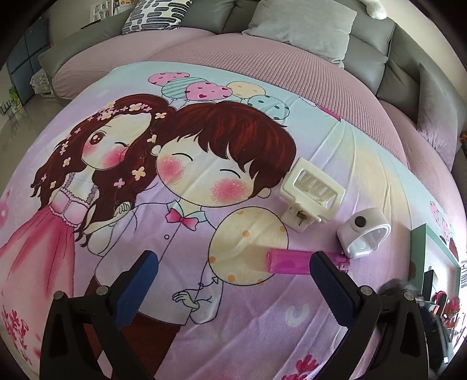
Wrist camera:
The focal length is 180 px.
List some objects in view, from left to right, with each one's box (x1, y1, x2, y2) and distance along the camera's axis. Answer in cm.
pink lighter: [267, 248, 350, 275], 12.5 cm
cream plastic clip: [279, 158, 345, 232], 14.1 cm

